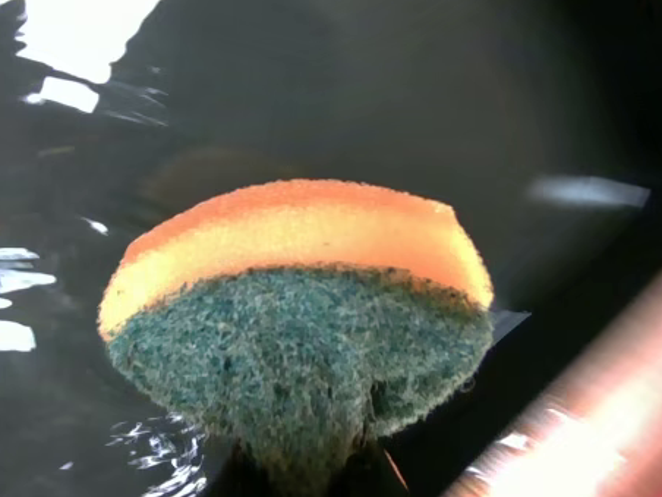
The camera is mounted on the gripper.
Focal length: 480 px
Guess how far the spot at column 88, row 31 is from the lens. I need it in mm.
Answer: 111
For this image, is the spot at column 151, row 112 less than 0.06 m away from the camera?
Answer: Nope.
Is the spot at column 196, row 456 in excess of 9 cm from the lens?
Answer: Yep.
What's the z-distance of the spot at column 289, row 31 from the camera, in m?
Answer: 0.126
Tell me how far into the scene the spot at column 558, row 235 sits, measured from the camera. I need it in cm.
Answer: 16.8
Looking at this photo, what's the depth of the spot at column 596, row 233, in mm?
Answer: 166
